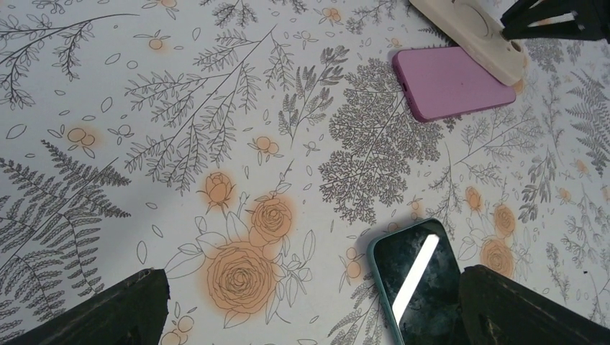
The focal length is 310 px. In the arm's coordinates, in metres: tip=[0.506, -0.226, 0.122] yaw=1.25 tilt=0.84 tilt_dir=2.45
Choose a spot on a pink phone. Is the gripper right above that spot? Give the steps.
Pink phone: pixel (449, 86)
Where the gripper would land: (247, 281)
Offset right in the image ≈ 0.182 m
Offset up in the image ≈ 0.174 m
Image right, in the arm's axes = (cos(yaw), sin(yaw)) = (cos(1.25), sin(1.25)) = (0.315, 0.949)
Image up, in the arm's axes = (-sin(yaw), cos(yaw)) = (-0.949, 0.315)
Move = offset right × image right + offset up × image up = 0.182 × (0.315, 0.949) + 0.174 × (-0.949, 0.315) = (-0.108, 0.228) m
Target = tip + move = (0.506, -0.226) + (-0.108, 0.228) = (0.398, 0.002) m
Length of the move = √((-0.108)² + 0.228²) = 0.252 m
Lined up (within 0.02 m)? 0.252 ≥ 0.02, so no
